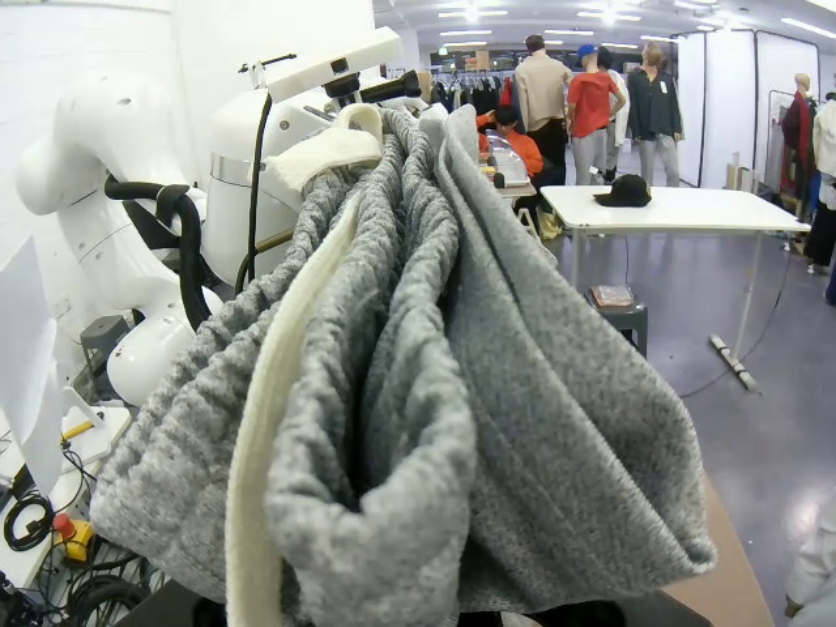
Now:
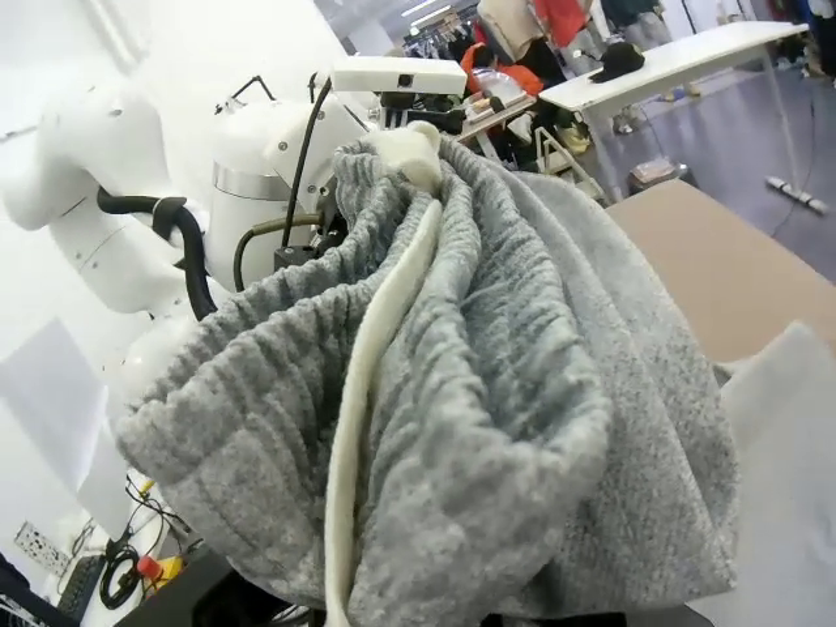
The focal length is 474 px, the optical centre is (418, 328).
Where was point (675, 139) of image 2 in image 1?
[641, 264]
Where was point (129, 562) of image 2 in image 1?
[40, 509]
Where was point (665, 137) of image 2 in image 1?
[633, 259]
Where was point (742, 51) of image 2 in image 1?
[737, 229]
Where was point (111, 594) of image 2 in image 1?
[17, 537]
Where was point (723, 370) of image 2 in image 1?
hidden
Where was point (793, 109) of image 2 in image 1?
[761, 277]
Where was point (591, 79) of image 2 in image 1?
[594, 196]
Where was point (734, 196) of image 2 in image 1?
[674, 340]
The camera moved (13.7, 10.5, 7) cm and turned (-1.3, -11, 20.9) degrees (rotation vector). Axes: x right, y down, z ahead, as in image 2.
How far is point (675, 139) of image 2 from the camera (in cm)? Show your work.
In image 1: (641, 264)
Lens distortion: too large to triangulate
Estimated depth ≈ 289.2 cm
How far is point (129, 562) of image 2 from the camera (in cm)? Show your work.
In image 1: (40, 509)
Lens distortion: too large to triangulate
Estimated depth ≈ 76.5 cm
